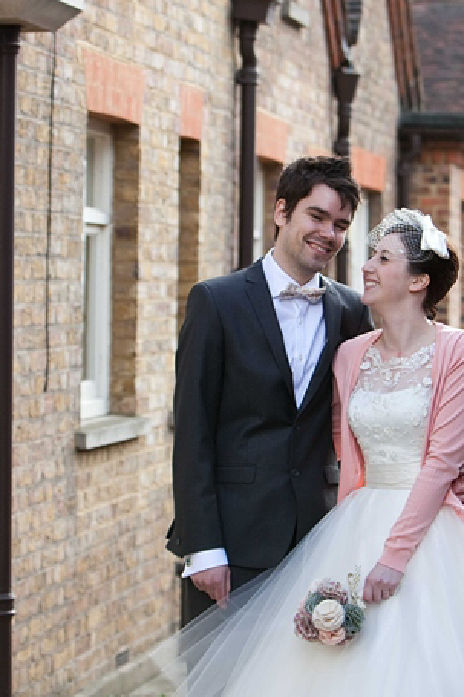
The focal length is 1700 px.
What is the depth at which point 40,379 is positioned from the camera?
24.2 feet

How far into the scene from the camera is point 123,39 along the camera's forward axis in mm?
8368

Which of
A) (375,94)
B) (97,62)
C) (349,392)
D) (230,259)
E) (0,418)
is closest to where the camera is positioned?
(349,392)

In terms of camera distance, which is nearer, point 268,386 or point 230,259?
point 268,386

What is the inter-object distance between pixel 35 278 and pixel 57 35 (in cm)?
110

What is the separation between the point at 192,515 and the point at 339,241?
2.91ft

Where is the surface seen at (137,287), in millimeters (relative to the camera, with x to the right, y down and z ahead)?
(-490, -317, 8822)

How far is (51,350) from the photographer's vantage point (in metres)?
7.49

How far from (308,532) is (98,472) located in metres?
3.45

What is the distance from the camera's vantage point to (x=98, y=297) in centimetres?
878

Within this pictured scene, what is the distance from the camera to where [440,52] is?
20.4m

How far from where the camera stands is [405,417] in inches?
184

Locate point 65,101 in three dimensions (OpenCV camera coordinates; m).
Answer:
(-0.74, -1.10, 7.59)

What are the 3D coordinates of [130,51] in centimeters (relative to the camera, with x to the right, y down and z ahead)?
(-50, -148, 849)

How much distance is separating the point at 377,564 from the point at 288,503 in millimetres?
397

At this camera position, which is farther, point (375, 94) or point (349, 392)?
point (375, 94)

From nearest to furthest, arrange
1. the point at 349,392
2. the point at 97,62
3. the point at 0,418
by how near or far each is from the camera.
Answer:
1. the point at 349,392
2. the point at 0,418
3. the point at 97,62

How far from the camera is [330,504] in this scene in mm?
5011

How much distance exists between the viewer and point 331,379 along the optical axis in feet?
16.4

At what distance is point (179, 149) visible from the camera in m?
9.70

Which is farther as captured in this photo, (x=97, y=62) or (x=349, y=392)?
(x=97, y=62)

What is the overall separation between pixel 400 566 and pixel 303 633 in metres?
0.32

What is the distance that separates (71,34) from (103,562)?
100 inches
